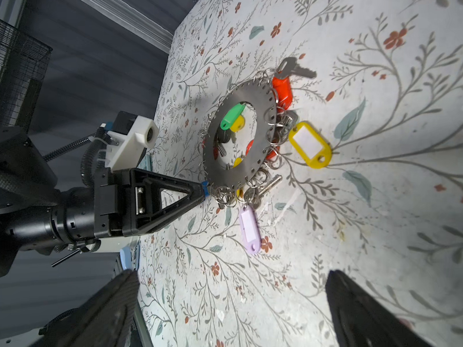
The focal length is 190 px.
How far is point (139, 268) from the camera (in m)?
0.459
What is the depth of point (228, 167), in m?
0.262
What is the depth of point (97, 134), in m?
0.237
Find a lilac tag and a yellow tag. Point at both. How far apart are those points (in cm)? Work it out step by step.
Lilac tag: at (250, 228), depth ≈ 20.5 cm
Yellow tag: at (310, 145), depth ≈ 16.8 cm
Gap in the image plane ≈ 9.2 cm
Depth gap = 20.5 - 16.8 = 3.7 cm
Total distance = √(gap in the image plane² + depth gap²) = √(9.2² + 3.7²) = 9.9 cm
